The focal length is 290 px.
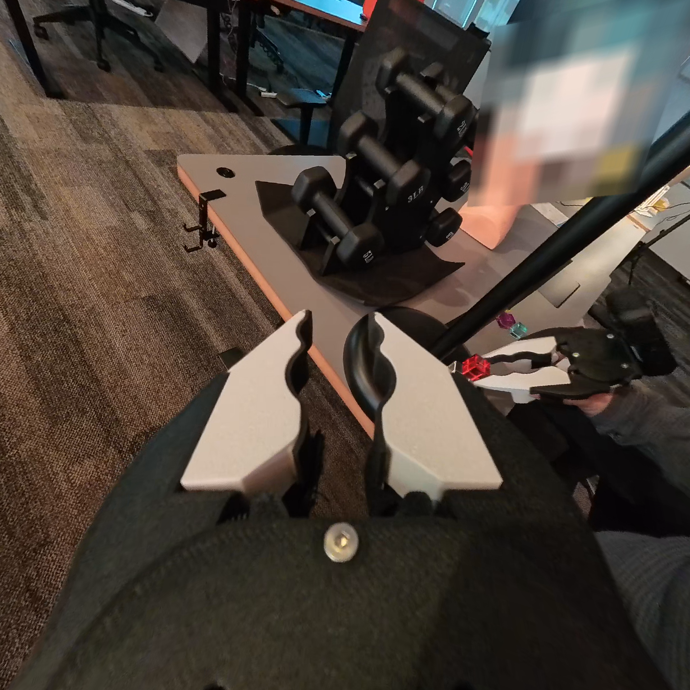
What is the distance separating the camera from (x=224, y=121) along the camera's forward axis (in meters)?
2.071

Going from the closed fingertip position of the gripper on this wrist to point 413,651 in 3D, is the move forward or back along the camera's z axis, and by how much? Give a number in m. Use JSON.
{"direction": "back", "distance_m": 0.113}

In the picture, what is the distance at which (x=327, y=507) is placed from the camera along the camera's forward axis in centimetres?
96.0

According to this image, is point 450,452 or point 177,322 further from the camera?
point 177,322

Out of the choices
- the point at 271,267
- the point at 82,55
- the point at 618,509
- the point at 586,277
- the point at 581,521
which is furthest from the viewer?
the point at 82,55

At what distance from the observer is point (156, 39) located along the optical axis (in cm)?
240.3

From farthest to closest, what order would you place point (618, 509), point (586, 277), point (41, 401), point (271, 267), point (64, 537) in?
point (586, 277)
point (41, 401)
point (64, 537)
point (618, 509)
point (271, 267)

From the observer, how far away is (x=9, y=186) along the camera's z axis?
3.908 ft

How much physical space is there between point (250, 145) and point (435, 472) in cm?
251.3

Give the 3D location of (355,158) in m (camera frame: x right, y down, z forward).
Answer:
(0.016, -0.285, 0.442)

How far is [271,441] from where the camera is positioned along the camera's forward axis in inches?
2.83

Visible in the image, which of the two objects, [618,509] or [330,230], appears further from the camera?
[618,509]

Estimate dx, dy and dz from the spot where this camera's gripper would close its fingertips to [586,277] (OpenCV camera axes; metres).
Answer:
(0.830, -0.218, 0.842)

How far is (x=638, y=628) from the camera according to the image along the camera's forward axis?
9.73 inches

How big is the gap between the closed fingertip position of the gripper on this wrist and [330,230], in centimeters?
41.4

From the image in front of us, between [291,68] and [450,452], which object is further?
[291,68]

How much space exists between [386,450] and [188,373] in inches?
44.05

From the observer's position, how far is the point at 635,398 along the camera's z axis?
12.91 inches

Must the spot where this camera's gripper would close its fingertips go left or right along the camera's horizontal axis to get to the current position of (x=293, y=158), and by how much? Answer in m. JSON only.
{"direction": "left", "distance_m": 0.127}

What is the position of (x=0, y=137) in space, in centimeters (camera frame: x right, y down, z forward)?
(-156.3, -93.9, 131.2)

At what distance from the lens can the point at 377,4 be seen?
1043mm

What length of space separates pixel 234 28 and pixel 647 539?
13.059 ft

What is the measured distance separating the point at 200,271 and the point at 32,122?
1191 mm

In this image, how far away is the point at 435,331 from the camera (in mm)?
502

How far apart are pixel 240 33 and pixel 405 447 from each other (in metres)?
3.078

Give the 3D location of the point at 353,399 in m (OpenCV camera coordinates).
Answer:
(0.012, 0.078, 0.415)

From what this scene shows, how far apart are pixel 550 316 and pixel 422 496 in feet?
2.840
